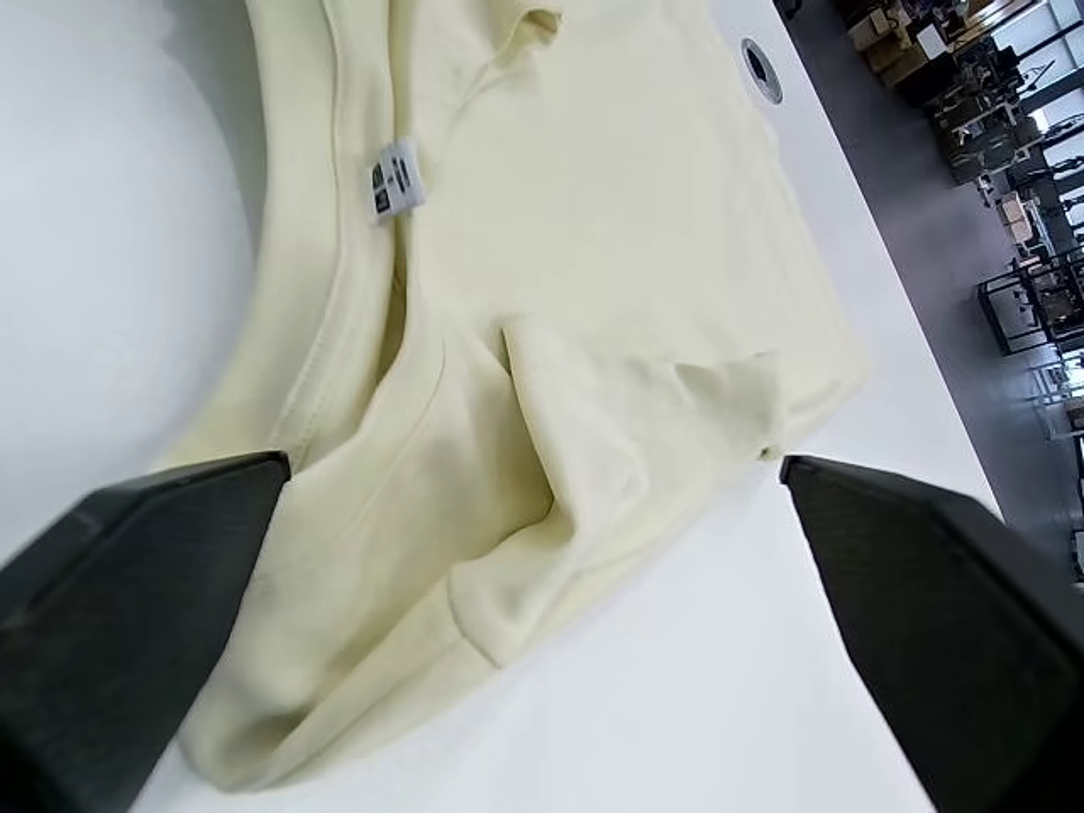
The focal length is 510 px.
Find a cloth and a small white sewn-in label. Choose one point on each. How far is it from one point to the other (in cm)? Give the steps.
Cloth: at (510, 381), depth ≈ 14.8 cm
Small white sewn-in label: at (397, 176), depth ≈ 13.0 cm
Difference across the image ≈ 5.7 cm
Depth difference = 14.8 − 13.0 = 1.8 cm
Total distance = √(difference across the image² + depth difference²) = √(5.7² + 1.8²) = 6.0 cm
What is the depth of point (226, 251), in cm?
13.7
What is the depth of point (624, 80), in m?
0.28
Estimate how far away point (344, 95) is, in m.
0.13
